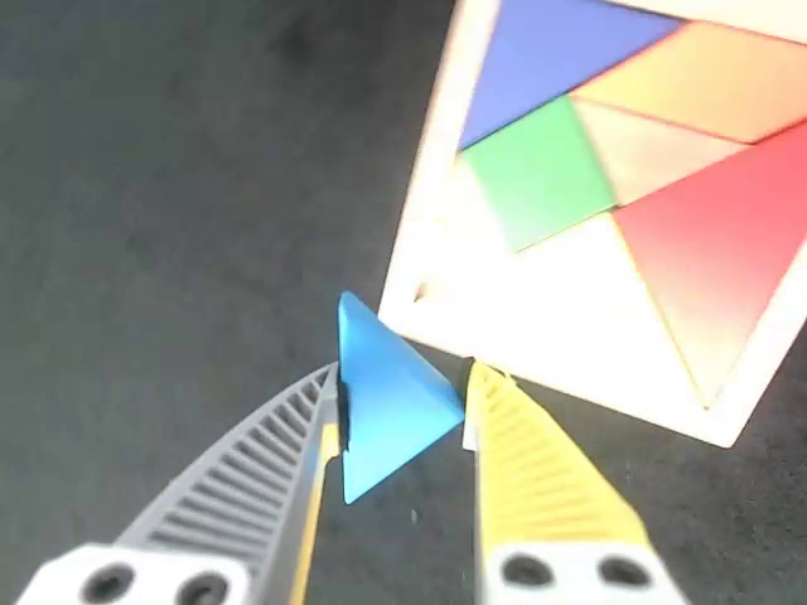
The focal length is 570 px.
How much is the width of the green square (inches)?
1.3
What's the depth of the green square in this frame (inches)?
6.8
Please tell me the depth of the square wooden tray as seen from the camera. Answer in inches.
7.4
